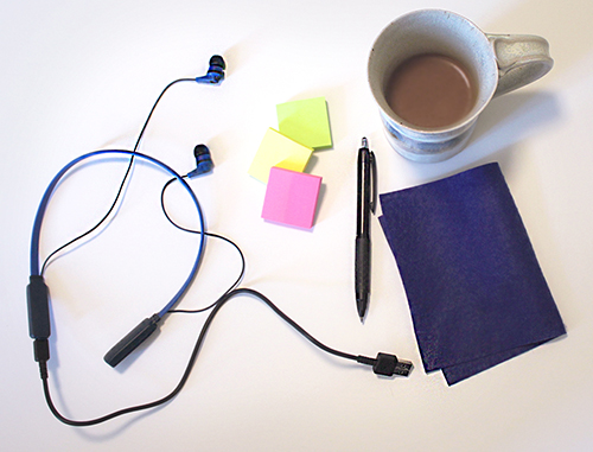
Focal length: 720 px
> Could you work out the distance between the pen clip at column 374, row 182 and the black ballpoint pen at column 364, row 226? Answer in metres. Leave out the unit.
0.036
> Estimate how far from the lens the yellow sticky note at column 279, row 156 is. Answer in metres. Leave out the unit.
0.562
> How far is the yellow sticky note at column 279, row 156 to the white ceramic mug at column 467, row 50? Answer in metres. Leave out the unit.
0.160
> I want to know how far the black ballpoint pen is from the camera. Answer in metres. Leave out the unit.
0.544
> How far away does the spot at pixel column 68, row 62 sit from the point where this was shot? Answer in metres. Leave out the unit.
0.621
